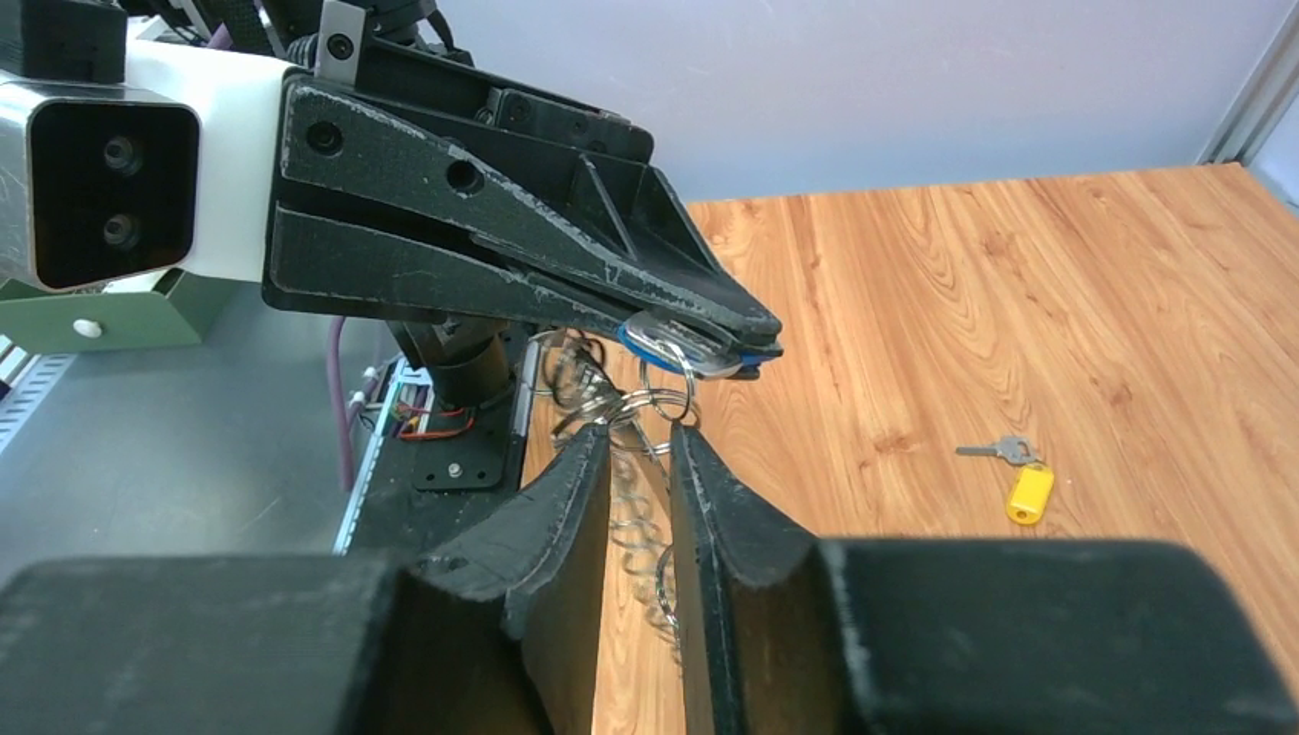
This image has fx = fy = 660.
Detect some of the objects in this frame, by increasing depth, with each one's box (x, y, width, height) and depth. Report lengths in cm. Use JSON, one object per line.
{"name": "yellow key tag", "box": [1006, 464, 48, 61], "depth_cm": 44.4}
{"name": "silver key", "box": [956, 436, 83, 30], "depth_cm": 47.6}
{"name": "green box", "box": [0, 270, 239, 84], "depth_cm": 61.0}

